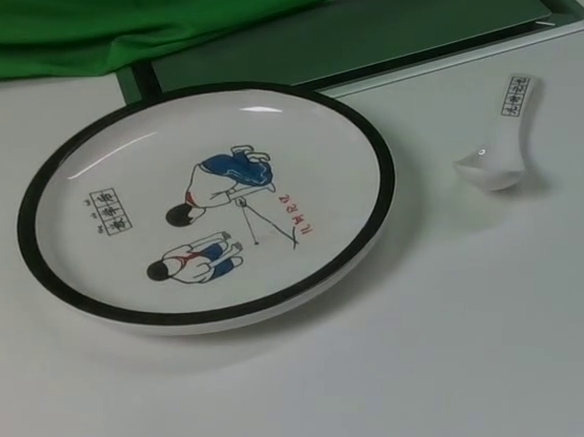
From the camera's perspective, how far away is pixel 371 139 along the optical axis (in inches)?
19.93

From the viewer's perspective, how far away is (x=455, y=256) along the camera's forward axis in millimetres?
467

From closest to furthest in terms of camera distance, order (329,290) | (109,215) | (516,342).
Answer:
(516,342) < (329,290) < (109,215)

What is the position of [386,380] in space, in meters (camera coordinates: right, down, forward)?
(0.041, 0.072, 0.415)

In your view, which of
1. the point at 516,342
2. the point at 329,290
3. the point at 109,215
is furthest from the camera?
the point at 109,215

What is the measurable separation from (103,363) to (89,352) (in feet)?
0.04

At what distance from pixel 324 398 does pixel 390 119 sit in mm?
206

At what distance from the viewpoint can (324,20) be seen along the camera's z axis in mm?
648

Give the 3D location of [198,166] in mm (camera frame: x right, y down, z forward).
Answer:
(-51, -29, 537)

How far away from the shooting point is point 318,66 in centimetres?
60.8

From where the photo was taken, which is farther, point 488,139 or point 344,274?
point 488,139

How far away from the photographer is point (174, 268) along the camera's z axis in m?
0.48

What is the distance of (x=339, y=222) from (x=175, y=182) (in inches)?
3.97

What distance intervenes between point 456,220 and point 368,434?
0.456ft

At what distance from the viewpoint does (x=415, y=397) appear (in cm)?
40.5

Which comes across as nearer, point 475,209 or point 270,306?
point 270,306

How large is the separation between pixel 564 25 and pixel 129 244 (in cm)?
31.6

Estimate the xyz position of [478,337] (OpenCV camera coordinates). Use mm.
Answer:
(85, 54, 425)

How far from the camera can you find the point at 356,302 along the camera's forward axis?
0.45m

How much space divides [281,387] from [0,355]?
0.445ft

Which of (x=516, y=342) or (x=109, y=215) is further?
(x=109, y=215)

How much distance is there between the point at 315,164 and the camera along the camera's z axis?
521mm

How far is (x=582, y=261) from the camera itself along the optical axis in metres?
0.45
